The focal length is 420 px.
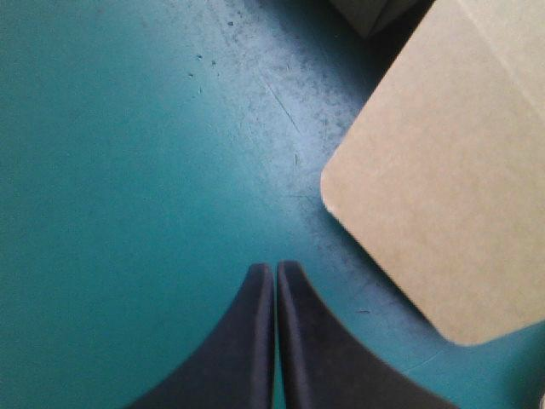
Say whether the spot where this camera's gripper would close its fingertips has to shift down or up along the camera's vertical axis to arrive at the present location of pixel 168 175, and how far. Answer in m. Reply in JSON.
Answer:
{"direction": "up", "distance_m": 0.037}

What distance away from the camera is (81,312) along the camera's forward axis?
25.7 centimetres

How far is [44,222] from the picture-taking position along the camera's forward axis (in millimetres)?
266

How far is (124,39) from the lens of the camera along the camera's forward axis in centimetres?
27.6

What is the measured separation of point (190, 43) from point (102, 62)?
0.059 meters

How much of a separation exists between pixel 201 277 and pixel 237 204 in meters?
0.049

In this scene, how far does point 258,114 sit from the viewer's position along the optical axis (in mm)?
261

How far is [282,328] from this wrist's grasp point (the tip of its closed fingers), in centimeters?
2.3

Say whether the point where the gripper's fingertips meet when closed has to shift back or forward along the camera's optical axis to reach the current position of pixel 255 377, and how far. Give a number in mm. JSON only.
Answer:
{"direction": "back", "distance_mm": 54}

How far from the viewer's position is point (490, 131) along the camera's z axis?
0.142 metres

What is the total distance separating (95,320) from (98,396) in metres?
0.043

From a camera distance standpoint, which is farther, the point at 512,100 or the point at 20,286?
the point at 20,286

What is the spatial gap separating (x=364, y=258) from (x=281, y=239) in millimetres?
49

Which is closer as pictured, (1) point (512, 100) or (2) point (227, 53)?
(1) point (512, 100)

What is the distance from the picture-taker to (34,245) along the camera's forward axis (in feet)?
0.868

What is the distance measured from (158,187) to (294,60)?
0.115 m

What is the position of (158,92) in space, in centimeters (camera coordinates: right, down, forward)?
(-7.0, -5.8, 26.9)

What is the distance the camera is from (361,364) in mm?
69

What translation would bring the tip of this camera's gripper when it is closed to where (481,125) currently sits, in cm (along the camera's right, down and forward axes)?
(7.0, -5.1, 2.3)

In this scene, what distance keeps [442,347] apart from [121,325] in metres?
0.185

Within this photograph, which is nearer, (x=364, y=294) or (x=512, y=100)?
(x=512, y=100)

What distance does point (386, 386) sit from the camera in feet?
0.203

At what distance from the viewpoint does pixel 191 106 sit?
26.6cm

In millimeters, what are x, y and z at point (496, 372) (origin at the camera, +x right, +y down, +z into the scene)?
(123, 103, 230)

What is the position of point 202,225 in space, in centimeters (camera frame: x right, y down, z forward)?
(-4.0, 2.6, 25.6)
